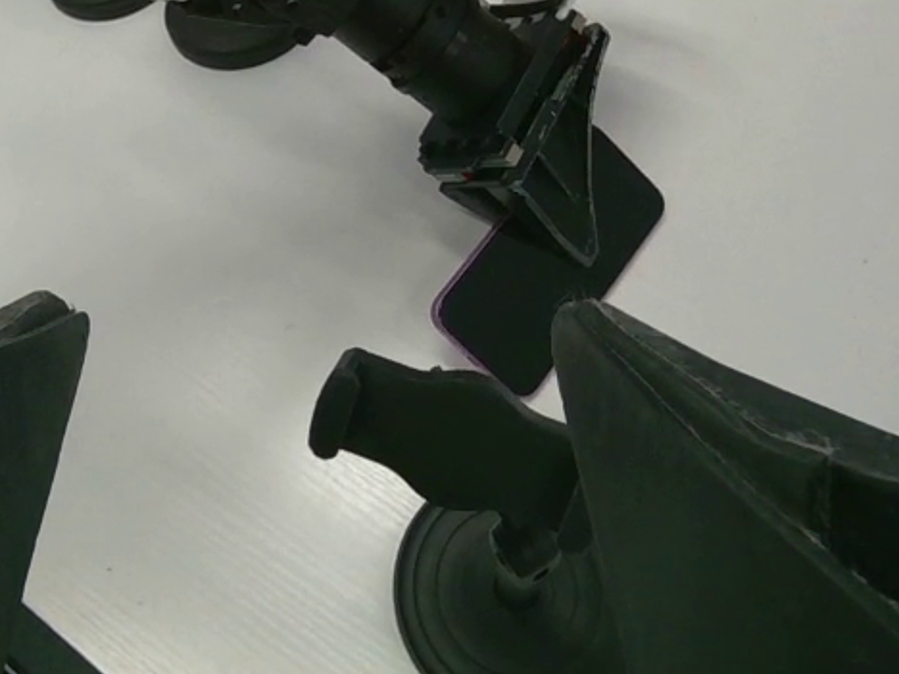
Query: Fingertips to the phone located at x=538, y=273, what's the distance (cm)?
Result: about 32.4 cm
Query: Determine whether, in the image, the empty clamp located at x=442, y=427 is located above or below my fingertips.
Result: below
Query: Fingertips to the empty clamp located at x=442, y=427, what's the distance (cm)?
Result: about 8.3 cm
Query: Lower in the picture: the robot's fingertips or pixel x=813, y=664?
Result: pixel x=813, y=664
